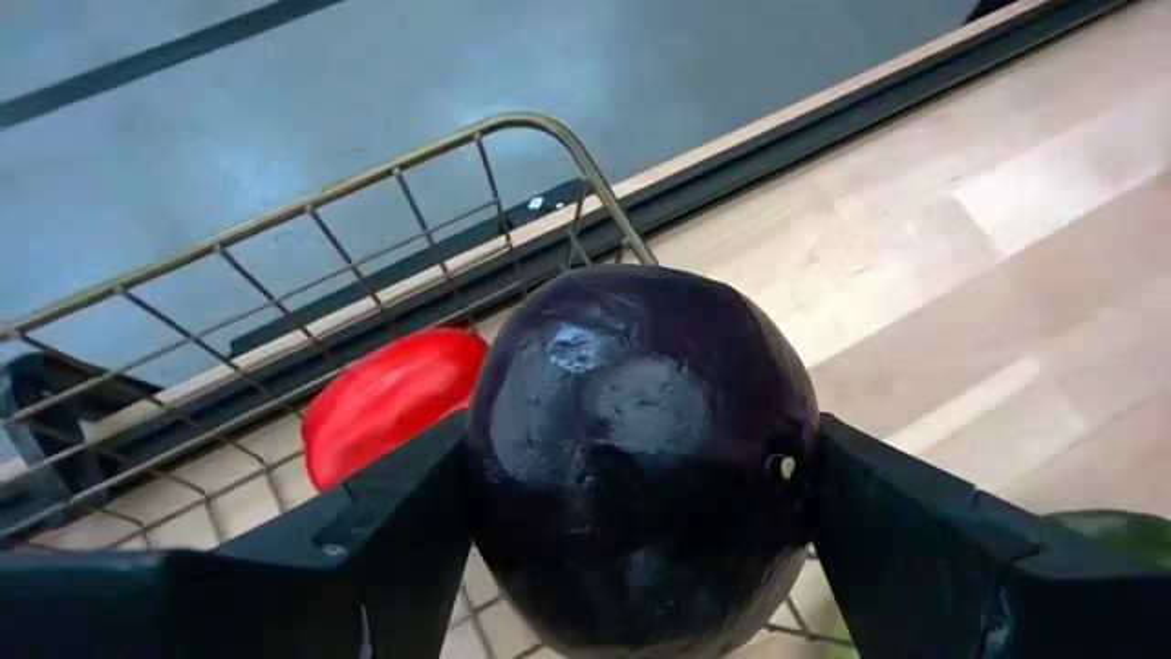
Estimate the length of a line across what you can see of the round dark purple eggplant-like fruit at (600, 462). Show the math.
Real size ≈ 5.2 cm
Edge pixels: (469, 462), (815, 462)
Apparent size = 815 - 469 = 346 px
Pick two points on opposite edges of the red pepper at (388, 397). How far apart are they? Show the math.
Real size ≈ 7.9 cm
Edge pixels: (306, 447), (483, 341)
Apparent size = √((483 - 306)² + (447 - 341)²) = 206 px
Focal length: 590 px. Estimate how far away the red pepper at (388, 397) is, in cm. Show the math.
Distance from the camera = focal length × real size / apparent size = 590 × 7.9 / 206 = 22.6 cm
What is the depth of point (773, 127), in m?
0.32
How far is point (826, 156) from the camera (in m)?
0.33
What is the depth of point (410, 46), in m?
1.17
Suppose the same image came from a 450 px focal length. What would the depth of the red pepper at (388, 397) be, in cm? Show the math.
Distance from the camera = focal length × real size / apparent size = 450 × 7.9 / 206 = 17.3 cm
